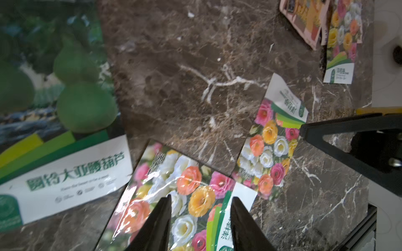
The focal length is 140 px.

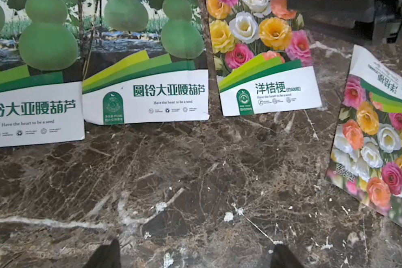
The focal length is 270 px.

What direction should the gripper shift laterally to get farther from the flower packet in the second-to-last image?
Left

